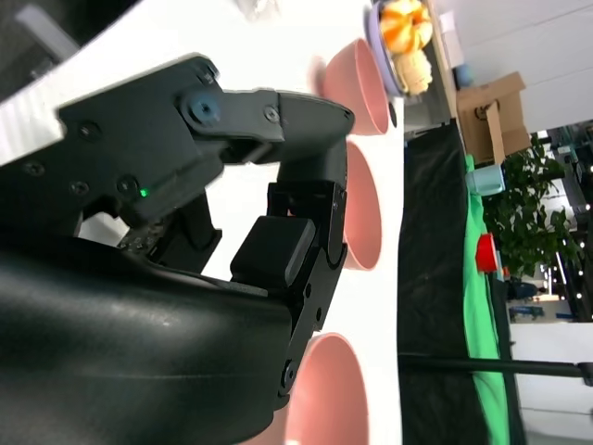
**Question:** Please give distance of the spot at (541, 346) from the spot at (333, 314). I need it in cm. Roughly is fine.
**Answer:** Approx. 168 cm.

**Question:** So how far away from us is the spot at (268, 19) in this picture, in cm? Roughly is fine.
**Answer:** Approx. 36 cm.

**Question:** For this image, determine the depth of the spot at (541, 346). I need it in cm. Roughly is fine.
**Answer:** Approx. 161 cm.

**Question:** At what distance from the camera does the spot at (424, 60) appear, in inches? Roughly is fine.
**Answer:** Approx. 28 in.

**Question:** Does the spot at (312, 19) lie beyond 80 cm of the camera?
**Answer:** Nope.

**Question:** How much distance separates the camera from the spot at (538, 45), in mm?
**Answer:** Approx. 1816 mm.

